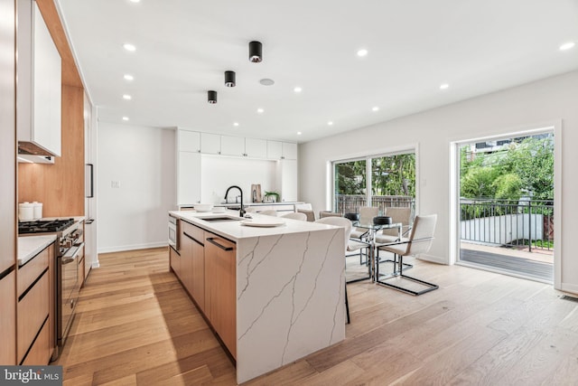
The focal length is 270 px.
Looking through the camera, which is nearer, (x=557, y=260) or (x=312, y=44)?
(x=312, y=44)

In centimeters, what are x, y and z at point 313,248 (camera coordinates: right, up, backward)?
(17, -39, -193)

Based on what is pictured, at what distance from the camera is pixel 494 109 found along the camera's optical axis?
3.73 meters

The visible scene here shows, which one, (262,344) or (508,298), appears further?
(508,298)

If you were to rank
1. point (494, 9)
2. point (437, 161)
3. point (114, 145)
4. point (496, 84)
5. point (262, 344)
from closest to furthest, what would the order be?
point (262, 344) → point (494, 9) → point (496, 84) → point (437, 161) → point (114, 145)

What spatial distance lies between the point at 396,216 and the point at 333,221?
235 cm

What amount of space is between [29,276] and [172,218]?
2213mm

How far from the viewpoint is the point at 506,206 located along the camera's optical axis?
4.49m

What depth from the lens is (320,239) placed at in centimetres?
196

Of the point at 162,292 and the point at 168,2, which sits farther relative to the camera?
the point at 162,292

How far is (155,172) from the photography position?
5.79 metres

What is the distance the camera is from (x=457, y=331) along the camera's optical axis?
2250 mm

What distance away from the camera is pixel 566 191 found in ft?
10.2

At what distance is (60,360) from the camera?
1.88 m

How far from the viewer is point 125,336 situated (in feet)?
7.22

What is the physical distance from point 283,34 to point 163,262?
385cm

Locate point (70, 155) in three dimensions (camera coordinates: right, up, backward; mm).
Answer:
(-2585, 450, -3258)

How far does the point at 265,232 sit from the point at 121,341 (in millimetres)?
1479

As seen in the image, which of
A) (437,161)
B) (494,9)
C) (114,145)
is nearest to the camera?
(494,9)

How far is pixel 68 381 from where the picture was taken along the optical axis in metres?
1.68

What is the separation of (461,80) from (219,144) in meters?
4.63

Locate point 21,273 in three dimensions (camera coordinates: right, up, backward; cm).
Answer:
(-128, -38, -131)

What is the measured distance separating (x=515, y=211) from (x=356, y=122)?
9.88 ft
